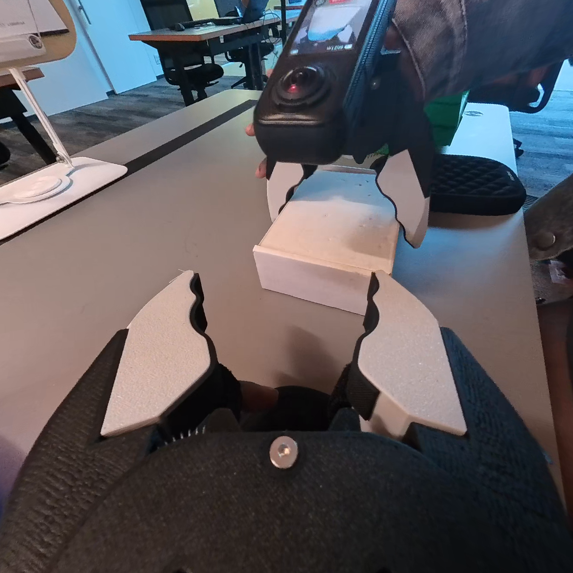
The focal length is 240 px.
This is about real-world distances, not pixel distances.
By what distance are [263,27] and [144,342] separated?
334.6 cm

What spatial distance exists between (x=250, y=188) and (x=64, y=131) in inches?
158.34

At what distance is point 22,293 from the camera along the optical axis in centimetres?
24.9

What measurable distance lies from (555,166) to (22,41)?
2.714m

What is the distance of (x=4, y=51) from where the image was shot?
28.6cm

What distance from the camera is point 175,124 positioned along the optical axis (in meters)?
0.571

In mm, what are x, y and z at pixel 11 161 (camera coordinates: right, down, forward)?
(-2737, -1245, 2390)

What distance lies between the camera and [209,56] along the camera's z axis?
6.330 feet

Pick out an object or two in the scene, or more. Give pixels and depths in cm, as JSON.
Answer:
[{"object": "grey table", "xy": [124, 248], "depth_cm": 28.7}]

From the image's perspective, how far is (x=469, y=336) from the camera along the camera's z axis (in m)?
0.191

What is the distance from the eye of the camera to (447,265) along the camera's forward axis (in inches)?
9.45

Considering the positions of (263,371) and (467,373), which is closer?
(467,373)

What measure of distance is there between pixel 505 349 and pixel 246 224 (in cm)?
27.8

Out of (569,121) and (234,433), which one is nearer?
(234,433)

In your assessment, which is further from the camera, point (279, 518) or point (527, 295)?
point (527, 295)

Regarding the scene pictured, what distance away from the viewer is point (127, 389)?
0.215ft

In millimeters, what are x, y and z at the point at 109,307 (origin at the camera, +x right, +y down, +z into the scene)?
(-170, 21, 231)

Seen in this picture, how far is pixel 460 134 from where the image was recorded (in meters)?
0.440
